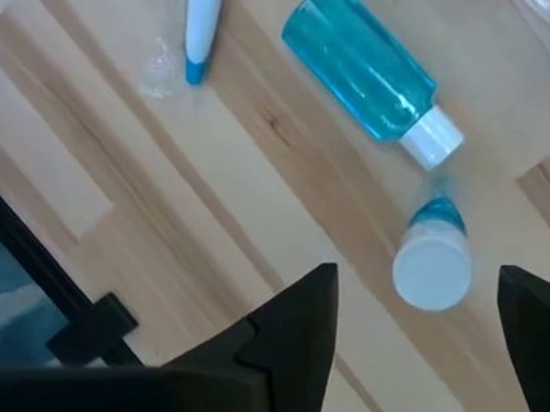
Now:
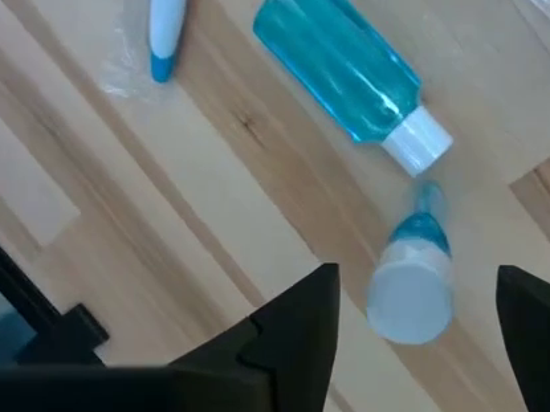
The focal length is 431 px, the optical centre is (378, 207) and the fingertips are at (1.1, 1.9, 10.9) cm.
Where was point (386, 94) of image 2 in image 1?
[404, 96]
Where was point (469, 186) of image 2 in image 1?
[480, 179]
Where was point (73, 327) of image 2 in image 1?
[104, 316]
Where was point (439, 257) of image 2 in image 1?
[457, 236]
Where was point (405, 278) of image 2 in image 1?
[430, 251]
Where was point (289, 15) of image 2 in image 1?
[316, 24]
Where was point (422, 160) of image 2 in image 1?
[436, 156]
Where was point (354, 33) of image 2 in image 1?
[375, 41]
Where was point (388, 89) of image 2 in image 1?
[406, 91]
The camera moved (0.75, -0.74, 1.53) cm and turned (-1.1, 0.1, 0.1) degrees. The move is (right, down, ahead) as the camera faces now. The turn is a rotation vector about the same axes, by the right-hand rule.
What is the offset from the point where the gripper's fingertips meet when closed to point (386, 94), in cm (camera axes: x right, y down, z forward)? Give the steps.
Match in image 1: (404, 96)
Lens distortion: small
Without the rotation = (404, 96) rotated by (1.1, -0.1, -0.1) degrees = (403, 87)
Parallax in x = 403 - 386 = 17 px
Pixels from centre = 403 - 378 = 25 px
Depth = (focal length * move right - pixels from centre * move ahead) / parallax = (431 * 0.75 - 25 * 1.53) / 17 = (323.25 - 38.25) / 17 = 285 / 17 = 16.8 cm
Right of the camera = (x - centre x) * depth / focal length = (386 - 378) * 16.8 / 431 = 0.3 cm
Down from the camera = (y - centre y) * depth / focal length = (94 - 207) * 16.8 / 431 = -4.4 cm
Offset = (right, down, depth) - fingertips = (0.3, -4.4, 16.8) - (1.1, 1.9, 10.9) = (-0.8, -6.3, 5.9) cm
Between the fingers? no
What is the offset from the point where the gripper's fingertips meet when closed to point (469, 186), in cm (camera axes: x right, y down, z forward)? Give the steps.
Match in image 1: (480, 179)
Lens distortion: small
Without the rotation = (480, 179) rotated by (1.1, -0.1, -0.1) degrees = (479, 171)
Parallax in y = 171 - 186 = -15 px
Pixels from centre = 171 - 207 = -36 px
Depth = (focal length * move down - pixels from centre * move ahead) / parallax = (431 * (-0.74) - (-36) * 1.53) / (-15) = (-318.94 - (-55.08)) / (-15) = -263.86 / (-15) = 17.6 cm
Right of the camera = (x - centre x) * depth / focal length = (469 - 378) * 17.6 / 431 = 3.7 cm
Down from the camera = (y - centre y) * depth / focal length = (186 - 207) * 17.6 / 431 = -0.9 cm
Offset = (right, down, depth) - fingertips = (3.7, -0.9, 17.6) - (1.1, 1.9, 10.9) = (2.6, -2.8, 6.7) cm
Between the fingers? no
